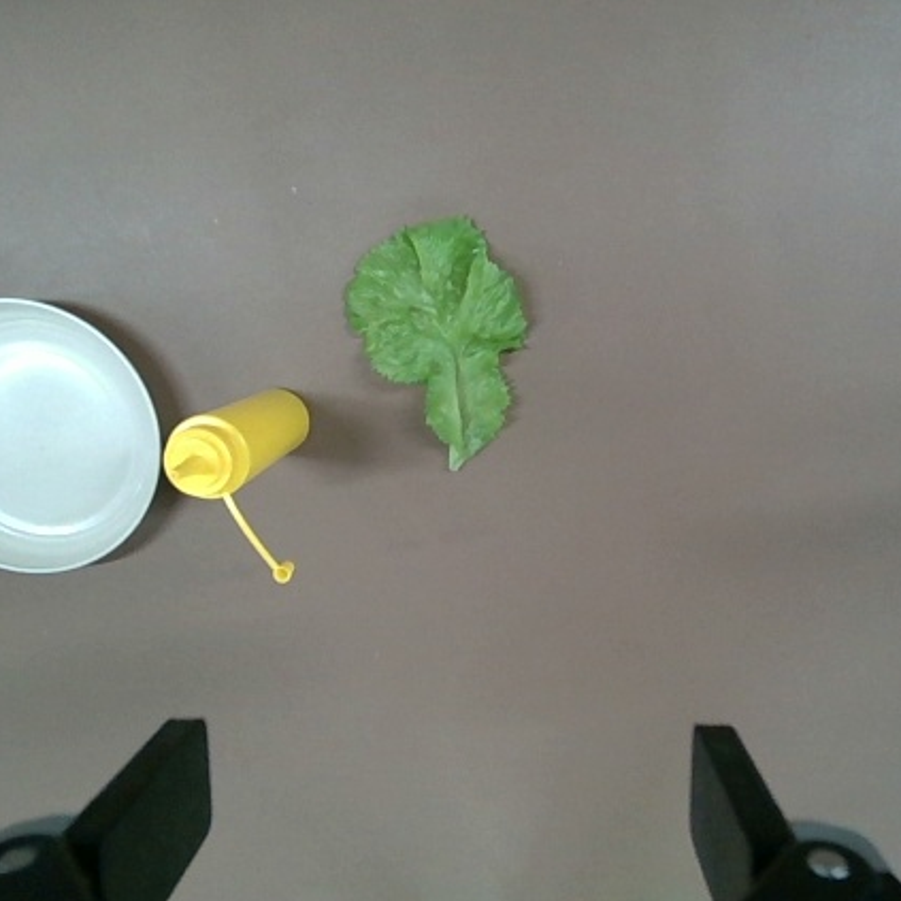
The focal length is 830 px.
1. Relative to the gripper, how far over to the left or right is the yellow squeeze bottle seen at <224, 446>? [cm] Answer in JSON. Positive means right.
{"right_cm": -14.7}
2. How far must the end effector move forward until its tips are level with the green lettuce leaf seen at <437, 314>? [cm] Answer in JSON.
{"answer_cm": 42.2}
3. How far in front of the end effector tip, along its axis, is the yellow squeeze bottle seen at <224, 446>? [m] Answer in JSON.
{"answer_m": 0.303}
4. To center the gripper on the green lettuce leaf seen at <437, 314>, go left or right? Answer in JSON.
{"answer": "left"}
